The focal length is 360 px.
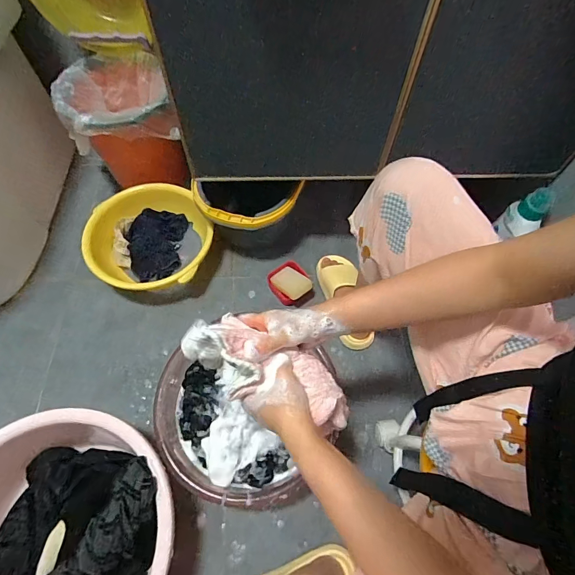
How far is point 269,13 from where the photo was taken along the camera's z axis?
479 mm

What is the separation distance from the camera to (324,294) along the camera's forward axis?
0.858 metres

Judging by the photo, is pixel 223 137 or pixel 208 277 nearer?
pixel 223 137

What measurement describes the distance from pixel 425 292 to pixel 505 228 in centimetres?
53.1

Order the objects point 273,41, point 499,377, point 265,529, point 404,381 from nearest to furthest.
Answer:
point 499,377 < point 273,41 < point 265,529 < point 404,381

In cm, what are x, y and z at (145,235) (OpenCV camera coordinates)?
(-36.3, -13.5, 92.5)

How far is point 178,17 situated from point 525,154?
26.23 inches

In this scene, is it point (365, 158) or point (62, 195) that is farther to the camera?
point (62, 195)

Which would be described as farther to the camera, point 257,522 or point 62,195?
point 62,195

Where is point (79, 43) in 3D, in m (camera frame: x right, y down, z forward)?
(-0.457, -0.536, 0.791)

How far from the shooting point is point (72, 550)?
570 millimetres

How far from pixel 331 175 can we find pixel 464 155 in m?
0.269

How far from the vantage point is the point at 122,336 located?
2.771ft

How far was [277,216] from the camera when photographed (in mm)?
796

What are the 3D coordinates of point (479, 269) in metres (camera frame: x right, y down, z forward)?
(0.211, -0.020, 0.394)

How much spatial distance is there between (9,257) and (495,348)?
1.024 metres

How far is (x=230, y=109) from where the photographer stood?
0.628 meters

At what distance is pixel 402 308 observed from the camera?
42.9cm

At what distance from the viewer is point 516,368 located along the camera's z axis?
0.439 metres

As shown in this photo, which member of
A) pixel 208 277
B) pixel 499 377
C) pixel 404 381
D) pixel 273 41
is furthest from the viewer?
pixel 208 277

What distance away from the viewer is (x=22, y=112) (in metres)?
0.896

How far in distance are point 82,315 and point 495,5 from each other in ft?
3.166

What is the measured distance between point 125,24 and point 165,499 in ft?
3.246
